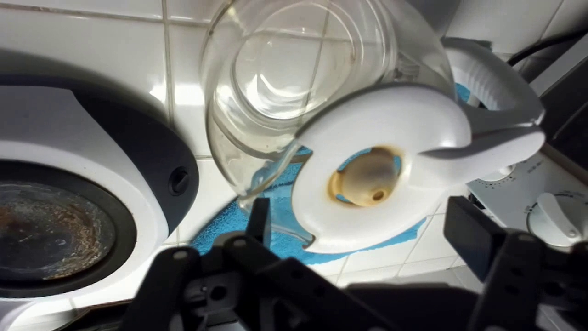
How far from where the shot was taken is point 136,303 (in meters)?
0.09

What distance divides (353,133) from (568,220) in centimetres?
20.4

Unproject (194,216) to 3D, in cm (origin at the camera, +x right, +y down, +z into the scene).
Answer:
(-10.1, 4.8, 33.3)

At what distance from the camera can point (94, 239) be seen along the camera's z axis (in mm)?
250

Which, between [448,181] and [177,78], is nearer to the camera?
[448,181]

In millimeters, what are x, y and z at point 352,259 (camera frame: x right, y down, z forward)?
(79, 130, 478)

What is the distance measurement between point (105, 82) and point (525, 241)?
254 mm

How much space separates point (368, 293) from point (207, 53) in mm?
203

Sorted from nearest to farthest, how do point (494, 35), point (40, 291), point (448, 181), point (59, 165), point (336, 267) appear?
point (448, 181) < point (59, 165) < point (40, 291) < point (494, 35) < point (336, 267)

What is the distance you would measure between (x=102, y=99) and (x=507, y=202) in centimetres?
32.8

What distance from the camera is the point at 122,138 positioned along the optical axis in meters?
0.22

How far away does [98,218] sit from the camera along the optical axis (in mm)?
238

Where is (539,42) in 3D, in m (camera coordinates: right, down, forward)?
(0.231, -0.119, 0.321)

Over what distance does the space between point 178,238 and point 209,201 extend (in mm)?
59

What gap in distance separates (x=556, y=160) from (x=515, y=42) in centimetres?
11.4

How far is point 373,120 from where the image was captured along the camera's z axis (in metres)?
0.14

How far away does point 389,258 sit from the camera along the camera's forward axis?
19.92 inches

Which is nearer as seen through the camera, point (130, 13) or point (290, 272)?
point (290, 272)

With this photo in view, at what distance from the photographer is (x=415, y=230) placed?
0.46 meters

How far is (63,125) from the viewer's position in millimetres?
203

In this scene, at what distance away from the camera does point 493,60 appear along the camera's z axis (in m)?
0.23

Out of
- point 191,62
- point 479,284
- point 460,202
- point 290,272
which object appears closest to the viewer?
point 290,272

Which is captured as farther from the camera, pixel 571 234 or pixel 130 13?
pixel 571 234
